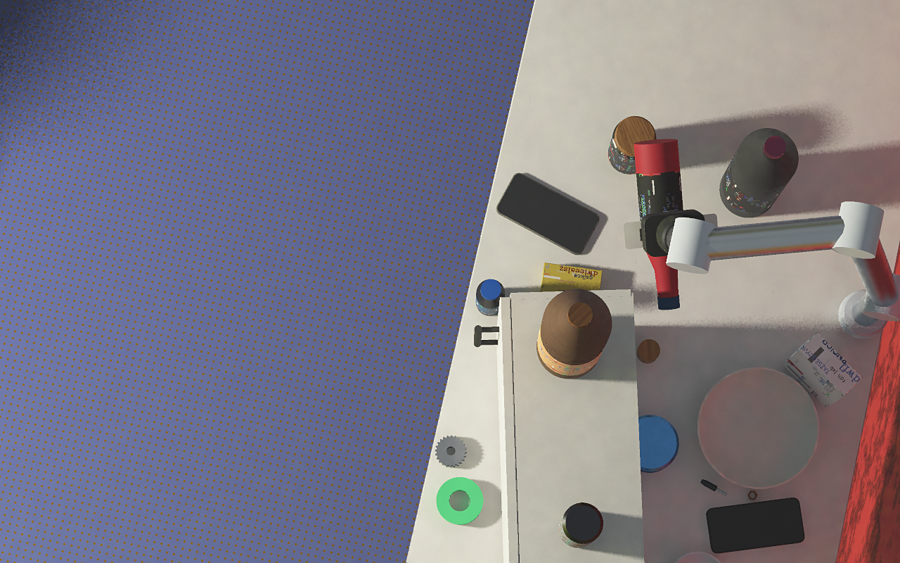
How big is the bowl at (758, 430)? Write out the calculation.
True size ≈ 18.1 cm
Opposite edges: (758, 367), (758, 488)
Size in pixels = 488 − 367 = 121 px
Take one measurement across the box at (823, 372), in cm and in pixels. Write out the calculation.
True size ≈ 9.2 cm
Opposite edges: (799, 348), (845, 394)
Size in pixels = √((845 − 799)² + (394 − 348)²) = 65 px
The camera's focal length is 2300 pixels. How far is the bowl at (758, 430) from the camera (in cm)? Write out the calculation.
Distance = focal length × true size ÷ size in pixels = 2300 × 18.1 ÷ 121 = 344.0 cm
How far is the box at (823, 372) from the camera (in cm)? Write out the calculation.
Distance = focal length × true size ÷ size in pixels = 2300 × 9.2 ÷ 65 = 325.5 cm
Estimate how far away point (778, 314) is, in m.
3.498
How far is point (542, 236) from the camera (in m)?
3.512
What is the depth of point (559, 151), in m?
3.540
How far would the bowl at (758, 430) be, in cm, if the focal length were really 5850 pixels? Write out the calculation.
Distance = focal length × true size ÷ size in pixels = 5850 × 18.1 ÷ 121 = 875.1 cm
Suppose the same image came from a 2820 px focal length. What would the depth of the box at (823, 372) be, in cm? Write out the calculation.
Distance = focal length × true size ÷ size in pixels = 2820 × 9.2 ÷ 65 = 399.1 cm
